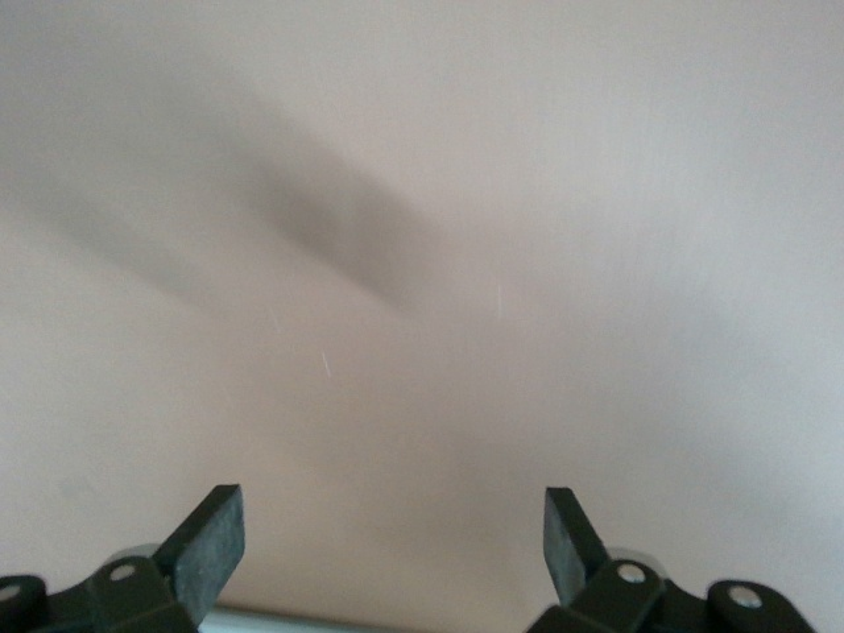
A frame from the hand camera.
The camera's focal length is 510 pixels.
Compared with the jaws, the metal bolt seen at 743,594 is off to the right.
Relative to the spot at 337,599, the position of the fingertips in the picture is higher.
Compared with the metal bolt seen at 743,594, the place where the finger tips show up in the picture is higher.
